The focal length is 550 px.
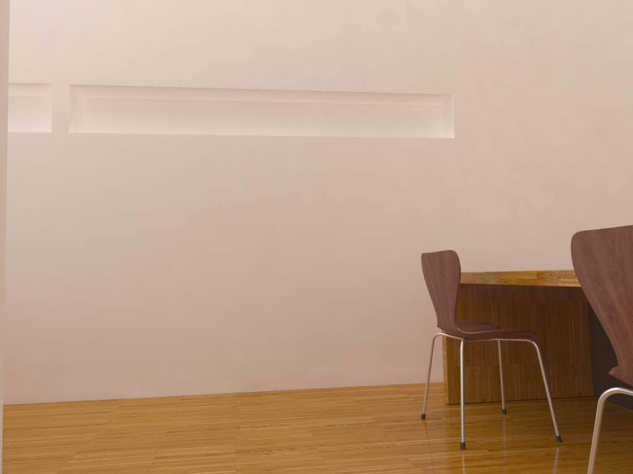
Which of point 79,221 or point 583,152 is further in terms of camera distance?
point 583,152

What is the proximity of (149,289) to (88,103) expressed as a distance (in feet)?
3.73

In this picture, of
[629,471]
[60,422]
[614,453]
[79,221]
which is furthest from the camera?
[79,221]

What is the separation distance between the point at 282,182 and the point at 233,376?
3.51 feet

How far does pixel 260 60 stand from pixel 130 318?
61.5 inches

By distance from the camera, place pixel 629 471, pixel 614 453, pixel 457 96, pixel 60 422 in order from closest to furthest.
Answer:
pixel 629 471 → pixel 614 453 → pixel 60 422 → pixel 457 96

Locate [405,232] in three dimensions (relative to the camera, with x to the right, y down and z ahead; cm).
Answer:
(50, -3, 308)

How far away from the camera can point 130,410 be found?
2.55m

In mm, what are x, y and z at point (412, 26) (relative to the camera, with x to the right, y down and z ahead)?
(553, -1223, 3177)

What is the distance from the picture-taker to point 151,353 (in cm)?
284

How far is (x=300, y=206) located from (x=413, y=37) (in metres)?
1.19

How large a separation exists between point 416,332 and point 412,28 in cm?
175

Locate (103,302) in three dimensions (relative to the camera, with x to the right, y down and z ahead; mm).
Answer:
(-1099, 340, 2828)

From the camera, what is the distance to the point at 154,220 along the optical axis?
2895mm

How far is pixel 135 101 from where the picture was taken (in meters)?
3.14

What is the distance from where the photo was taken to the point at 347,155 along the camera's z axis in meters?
3.07

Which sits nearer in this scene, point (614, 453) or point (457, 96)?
point (614, 453)

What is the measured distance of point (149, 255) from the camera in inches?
113

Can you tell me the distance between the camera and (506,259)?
3157mm

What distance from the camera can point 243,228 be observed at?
2.96 m

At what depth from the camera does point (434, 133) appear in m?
3.38

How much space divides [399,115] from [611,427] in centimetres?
204

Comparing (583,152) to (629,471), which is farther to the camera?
(583,152)
